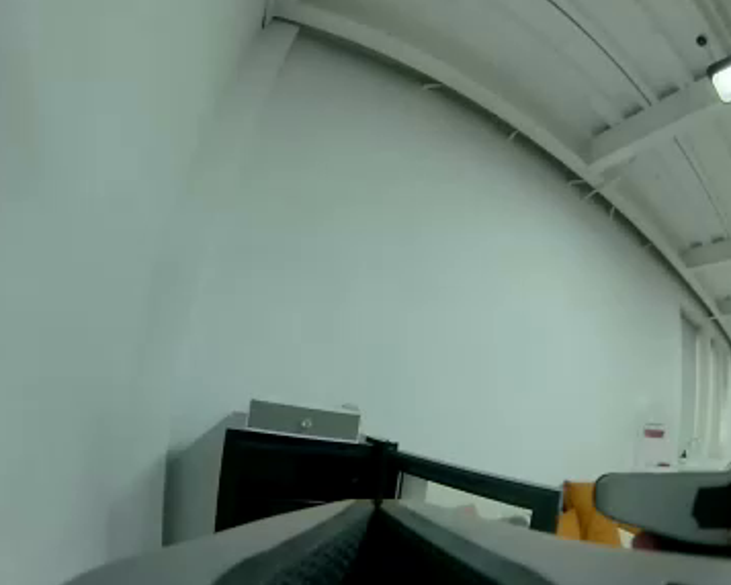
1. What's the depth to the fridge @ [293, 475]?
[A] 29cm
[B] 58cm
[C] 15cm
[B]
2. From where the camera stands, is the spot at [635, 416] or the spot at [201, 138] closer?
[A] the spot at [635, 416]
[B] the spot at [201, 138]
[B]
3. The spot at [605, 532] is how far from the fridge @ [293, 475]?
[A] 240cm
[B] 163cm
[C] 521cm
[D] 354cm
[B]
4. Please compare the spot at [144, 481] and the spot at [549, 215] and say which is nearer to the camera.
[A] the spot at [144, 481]
[B] the spot at [549, 215]
[A]
5. The spot at [605, 532] or the spot at [580, 223]: which one is nearer the camera?
[A] the spot at [580, 223]
[B] the spot at [605, 532]
[B]
